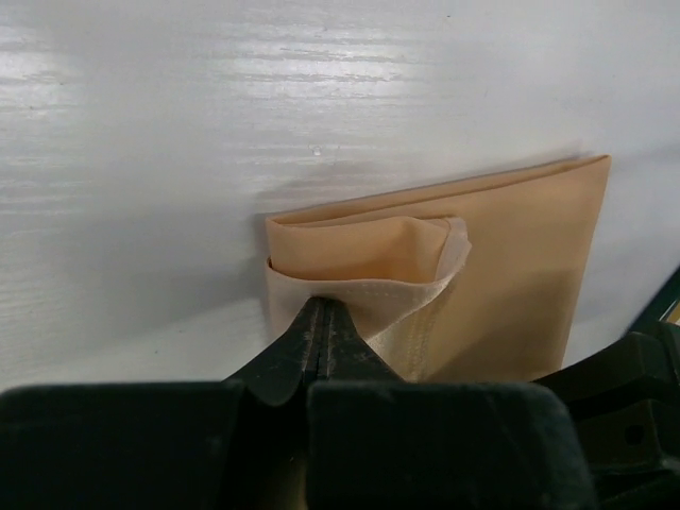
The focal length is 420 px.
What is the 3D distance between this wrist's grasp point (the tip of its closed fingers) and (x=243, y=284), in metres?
0.03

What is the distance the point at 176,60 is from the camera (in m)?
0.12

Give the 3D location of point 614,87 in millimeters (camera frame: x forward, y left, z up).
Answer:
(198, -131, 84)

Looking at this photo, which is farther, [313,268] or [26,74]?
[313,268]

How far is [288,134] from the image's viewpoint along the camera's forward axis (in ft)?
0.46

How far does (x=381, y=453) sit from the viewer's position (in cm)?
3.0

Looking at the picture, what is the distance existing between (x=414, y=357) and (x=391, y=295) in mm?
65

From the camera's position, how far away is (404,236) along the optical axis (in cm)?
16.7

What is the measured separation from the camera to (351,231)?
0.506 ft

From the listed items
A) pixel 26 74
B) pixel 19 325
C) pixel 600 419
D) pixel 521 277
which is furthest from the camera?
pixel 521 277

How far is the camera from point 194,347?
0.15m

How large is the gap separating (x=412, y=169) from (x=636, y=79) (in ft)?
0.44

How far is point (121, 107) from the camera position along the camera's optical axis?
0.383 ft

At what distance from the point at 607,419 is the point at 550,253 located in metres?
0.10

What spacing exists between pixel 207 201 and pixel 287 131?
0.116 ft

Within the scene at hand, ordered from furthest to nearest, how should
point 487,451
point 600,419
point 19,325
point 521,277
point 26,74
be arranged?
point 521,277
point 600,419
point 19,325
point 26,74
point 487,451

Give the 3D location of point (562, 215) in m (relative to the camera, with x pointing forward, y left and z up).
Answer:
(0.210, -0.112, 0.023)

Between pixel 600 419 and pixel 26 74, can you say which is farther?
pixel 600 419

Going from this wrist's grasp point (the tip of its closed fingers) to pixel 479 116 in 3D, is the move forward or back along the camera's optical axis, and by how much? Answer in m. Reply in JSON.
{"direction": "forward", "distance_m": 0.021}

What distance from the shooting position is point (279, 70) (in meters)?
0.13

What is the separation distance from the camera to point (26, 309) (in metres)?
0.13

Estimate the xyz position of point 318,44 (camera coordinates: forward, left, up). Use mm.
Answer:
(133, 8, 70)

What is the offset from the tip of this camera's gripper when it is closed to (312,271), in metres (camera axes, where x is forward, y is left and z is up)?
(0.003, 0.005, 0.012)

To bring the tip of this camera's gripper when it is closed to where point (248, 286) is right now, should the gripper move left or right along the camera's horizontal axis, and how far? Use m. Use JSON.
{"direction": "left", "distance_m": 0.030}

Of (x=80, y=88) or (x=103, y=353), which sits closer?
(x=80, y=88)

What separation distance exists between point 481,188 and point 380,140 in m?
0.06

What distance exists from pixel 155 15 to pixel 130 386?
4.50 inches
